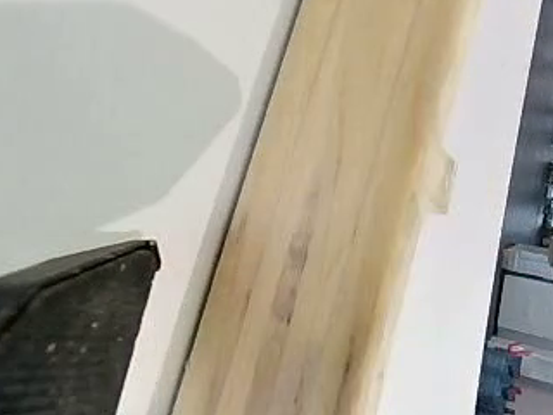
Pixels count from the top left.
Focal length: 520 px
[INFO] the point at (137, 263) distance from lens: 9.7 cm
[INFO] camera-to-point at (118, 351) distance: 8.8 cm
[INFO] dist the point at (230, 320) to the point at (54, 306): 5.5 cm
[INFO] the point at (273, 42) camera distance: 13.9 cm
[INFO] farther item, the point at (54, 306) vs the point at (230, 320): the point at (230, 320)
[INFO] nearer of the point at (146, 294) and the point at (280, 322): the point at (146, 294)
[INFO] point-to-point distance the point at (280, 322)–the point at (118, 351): 4.1 cm
